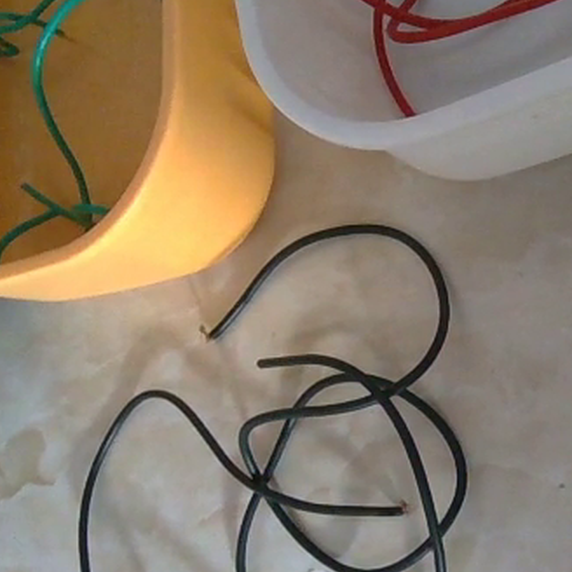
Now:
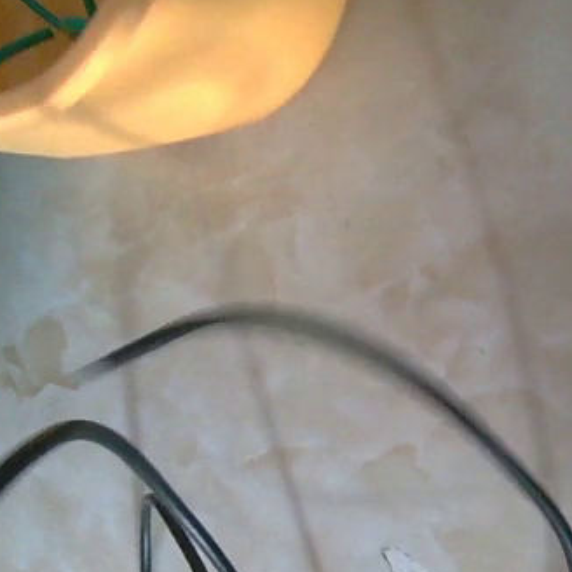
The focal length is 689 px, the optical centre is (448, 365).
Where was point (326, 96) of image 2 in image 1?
[257, 249]
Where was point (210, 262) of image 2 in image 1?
[170, 371]
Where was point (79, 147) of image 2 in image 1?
[79, 289]
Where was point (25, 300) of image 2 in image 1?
[8, 418]
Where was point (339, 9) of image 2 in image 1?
[265, 193]
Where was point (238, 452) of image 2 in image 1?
[192, 515]
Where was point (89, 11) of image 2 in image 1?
[83, 200]
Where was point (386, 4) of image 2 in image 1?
[297, 189]
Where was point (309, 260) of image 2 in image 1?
[247, 362]
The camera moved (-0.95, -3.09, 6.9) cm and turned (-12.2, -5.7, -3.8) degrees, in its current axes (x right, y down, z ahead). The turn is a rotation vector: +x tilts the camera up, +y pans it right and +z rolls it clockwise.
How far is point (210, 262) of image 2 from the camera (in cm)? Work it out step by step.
Same point in image 1: (170, 371)
Lens distortion: small
With the camera's turn undone = (170, 371) rotated by (12.2, 5.7, 3.8) degrees = (247, 208)
Parallax in y = 208 - 262 = -54 px
Pixels from centre = 208 - 365 = -157 px
Depth = (focal length * move down - pixels from centre * move ahead) / parallax = (689 * (-3.09) - (-157) * 6.9) / (-54) = (-2129.01 - (-1083.3)) / (-54) = -1045.71 / (-54) = 19.4 cm
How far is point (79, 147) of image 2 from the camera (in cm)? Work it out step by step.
Same point in image 1: (79, 289)
Lens distortion: small
With the camera's turn undone = (79, 289) rotated by (12.2, 5.7, 3.8) degrees = (158, 119)
Parallax in x = 158 - 79 = 79 px
Pixels from centre = 158 - 448 = -290 px
Depth = (focal length * move right - pixels from centre * move ahead) / parallax = (689 * (-0.95) - (-290) * 6.9) / 79 = (-654.55 - (-2001)) / 79 = 1346.45 / 79 = 17.0 cm
